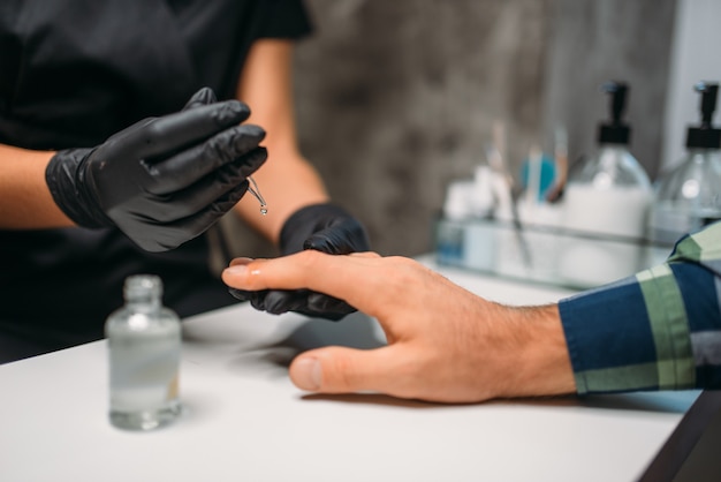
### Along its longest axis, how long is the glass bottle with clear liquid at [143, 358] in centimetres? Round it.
Around 10 cm long.

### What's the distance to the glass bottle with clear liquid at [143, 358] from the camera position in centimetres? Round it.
It's about 65 cm away.

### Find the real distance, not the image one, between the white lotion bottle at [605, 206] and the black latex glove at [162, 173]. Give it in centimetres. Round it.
roughly 55 cm

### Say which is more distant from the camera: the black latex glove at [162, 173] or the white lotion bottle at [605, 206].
I think the white lotion bottle.

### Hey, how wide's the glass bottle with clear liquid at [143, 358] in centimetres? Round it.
Looks like 5 cm.

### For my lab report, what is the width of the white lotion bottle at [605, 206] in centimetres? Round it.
Somewhere near 9 cm.

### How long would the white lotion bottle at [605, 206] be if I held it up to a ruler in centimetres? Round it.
Maybe 22 cm.

